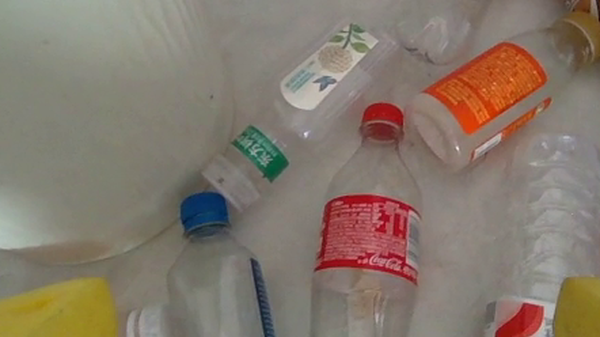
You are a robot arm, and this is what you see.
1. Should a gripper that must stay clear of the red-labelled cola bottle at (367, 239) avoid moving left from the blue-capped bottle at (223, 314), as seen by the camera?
no
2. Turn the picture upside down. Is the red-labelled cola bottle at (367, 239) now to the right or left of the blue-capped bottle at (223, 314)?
left
